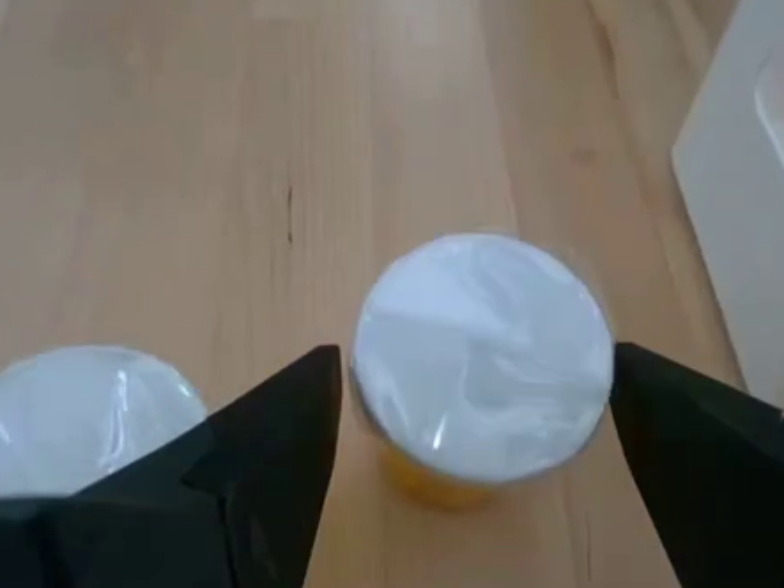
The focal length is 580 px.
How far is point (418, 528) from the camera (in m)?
0.14
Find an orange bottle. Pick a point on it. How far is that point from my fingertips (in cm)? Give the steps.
Where the fingertips would meet: at (491, 374), depth ≈ 10.9 cm
Orange bottle: at (482, 369), depth ≈ 9.3 cm
Ahead = object depth - fingertip depth = 9.3 - 10.9 = -1.6 cm
Right of the fingertips ≈ -0.3 cm
Down from the fingertips ≈ -0.4 cm
Total distance = √(ahead² + right² + down²) = √((-1.6)² + (-0.3)² + (-0.4)²) = 1.7 cm
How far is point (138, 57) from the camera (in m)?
0.21
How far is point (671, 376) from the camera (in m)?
0.09
